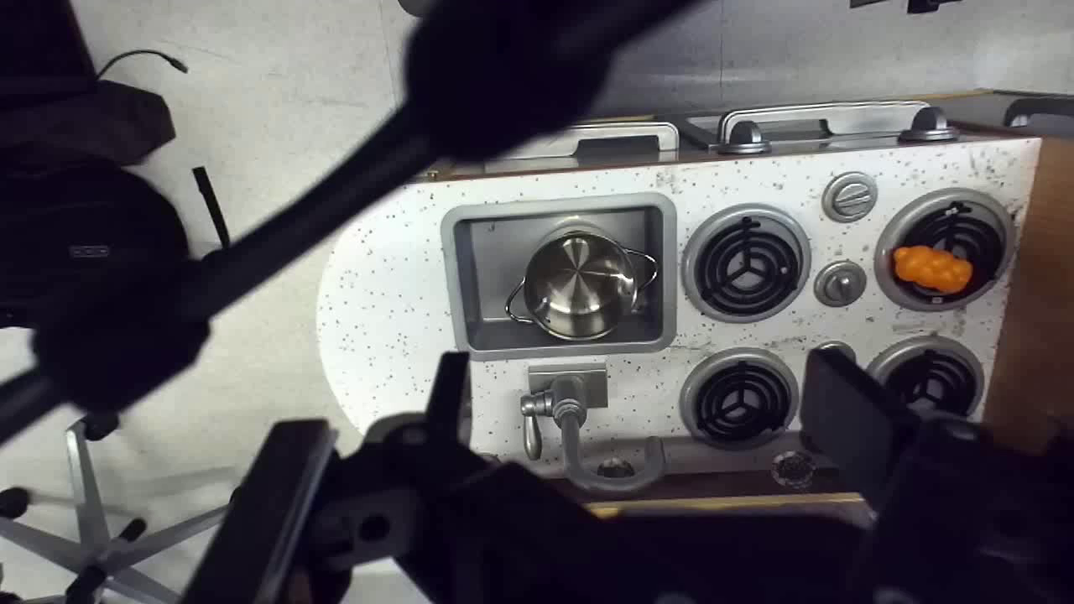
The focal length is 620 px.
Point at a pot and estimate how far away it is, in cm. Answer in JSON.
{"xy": [580, 286], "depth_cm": 70.6}
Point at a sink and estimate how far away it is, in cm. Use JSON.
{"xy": [495, 251], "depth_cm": 72.9}
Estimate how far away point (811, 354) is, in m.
0.155
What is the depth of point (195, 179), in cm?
134.7
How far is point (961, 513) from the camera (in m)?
0.086
